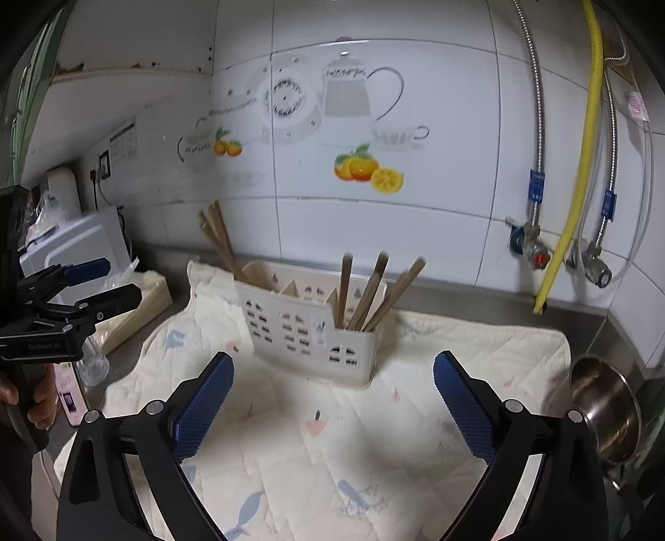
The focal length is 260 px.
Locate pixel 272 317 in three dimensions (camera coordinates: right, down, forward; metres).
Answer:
(-0.076, 0.044, 0.320)

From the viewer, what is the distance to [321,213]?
38.7 cm

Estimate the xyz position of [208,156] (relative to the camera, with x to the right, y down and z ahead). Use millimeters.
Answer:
(-227, -232, 391)

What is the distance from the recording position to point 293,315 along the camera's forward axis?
302 mm

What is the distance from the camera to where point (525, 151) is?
23.8 centimetres

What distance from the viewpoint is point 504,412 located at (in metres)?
0.061

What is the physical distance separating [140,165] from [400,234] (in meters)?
0.617

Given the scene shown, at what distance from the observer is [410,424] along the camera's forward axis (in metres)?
0.281

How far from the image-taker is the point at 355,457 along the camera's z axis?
24.6cm

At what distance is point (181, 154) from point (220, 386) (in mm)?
505

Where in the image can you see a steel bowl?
(607, 411)

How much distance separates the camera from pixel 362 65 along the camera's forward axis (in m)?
0.253

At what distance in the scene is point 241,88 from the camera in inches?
12.24

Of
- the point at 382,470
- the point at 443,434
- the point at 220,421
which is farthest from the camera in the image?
the point at 220,421

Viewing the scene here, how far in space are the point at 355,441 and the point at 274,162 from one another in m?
0.412

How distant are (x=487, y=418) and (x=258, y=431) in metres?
0.294

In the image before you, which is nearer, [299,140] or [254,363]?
[299,140]

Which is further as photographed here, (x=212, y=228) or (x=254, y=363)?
(x=254, y=363)
